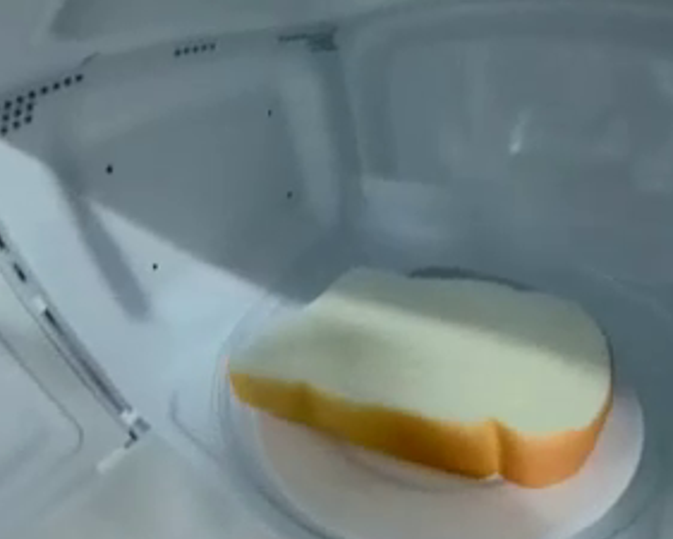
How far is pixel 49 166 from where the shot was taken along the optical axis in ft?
0.504

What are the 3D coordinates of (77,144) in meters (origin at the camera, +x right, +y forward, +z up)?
(-0.126, 0.163, 0.068)

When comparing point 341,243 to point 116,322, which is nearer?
point 116,322

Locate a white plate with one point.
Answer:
[616, 468]

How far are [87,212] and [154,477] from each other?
0.548 ft

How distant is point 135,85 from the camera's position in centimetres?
18.2

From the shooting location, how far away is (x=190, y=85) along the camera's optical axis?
20.9 cm

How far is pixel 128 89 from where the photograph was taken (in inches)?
7.06

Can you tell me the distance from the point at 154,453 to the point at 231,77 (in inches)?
10.04

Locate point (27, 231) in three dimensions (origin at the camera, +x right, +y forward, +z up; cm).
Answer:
(-15.0, 15.2, 2.8)

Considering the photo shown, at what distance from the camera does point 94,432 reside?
19.3 centimetres

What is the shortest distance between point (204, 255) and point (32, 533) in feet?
0.762

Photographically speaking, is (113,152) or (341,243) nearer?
(113,152)

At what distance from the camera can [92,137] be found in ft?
0.554

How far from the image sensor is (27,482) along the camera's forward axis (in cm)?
16.3

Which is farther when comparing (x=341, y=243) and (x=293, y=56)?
(x=341, y=243)

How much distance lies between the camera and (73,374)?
0.591 feet

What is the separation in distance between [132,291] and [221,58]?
153mm
